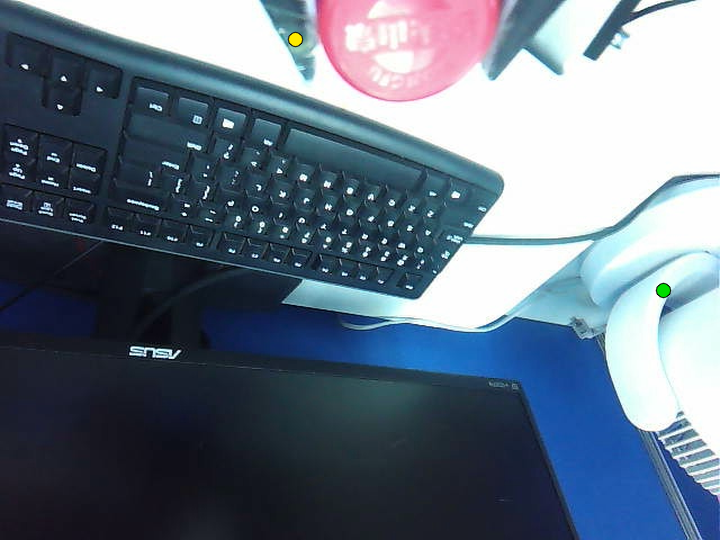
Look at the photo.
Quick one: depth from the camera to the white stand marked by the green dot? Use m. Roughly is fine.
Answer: roughly 0.54 m
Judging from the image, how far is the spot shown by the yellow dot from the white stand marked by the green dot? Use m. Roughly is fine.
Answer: roughly 0.57 m
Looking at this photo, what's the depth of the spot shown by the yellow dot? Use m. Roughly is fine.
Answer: roughly 0.09 m
